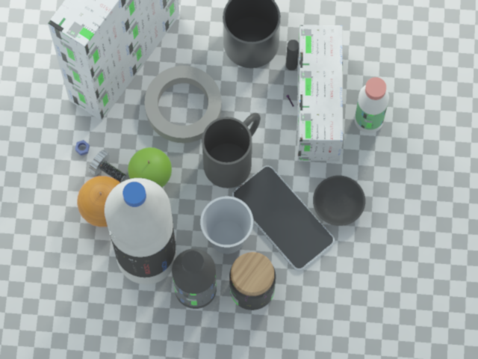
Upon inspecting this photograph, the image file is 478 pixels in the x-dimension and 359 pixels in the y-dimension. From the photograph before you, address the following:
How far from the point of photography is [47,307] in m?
2.474

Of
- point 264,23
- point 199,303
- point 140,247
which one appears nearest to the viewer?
point 140,247

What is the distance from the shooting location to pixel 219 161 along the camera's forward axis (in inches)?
99.87

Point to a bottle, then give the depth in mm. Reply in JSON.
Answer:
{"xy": [141, 230], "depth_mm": 2249}

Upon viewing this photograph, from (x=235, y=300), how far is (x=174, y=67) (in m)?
0.368

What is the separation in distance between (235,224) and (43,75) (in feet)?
1.223

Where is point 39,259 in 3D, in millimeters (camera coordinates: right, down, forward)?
(-291, 117, 2496)

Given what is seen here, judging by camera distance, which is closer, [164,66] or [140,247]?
[140,247]

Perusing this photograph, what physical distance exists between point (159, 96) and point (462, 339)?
57.4 centimetres

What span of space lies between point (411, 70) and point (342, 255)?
308mm

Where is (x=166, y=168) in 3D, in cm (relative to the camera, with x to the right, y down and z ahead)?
(-10.5, -1.6, 248.7)

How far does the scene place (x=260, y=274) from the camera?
7.843 feet

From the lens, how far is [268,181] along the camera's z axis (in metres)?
2.523

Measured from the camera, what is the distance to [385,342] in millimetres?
2459

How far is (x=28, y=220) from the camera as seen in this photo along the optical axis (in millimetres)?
2514

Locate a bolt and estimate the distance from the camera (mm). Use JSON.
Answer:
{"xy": [105, 167], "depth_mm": 2512}

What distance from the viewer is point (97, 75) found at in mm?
2404

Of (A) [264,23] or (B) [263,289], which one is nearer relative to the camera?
(B) [263,289]

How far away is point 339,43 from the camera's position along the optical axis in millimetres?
2495
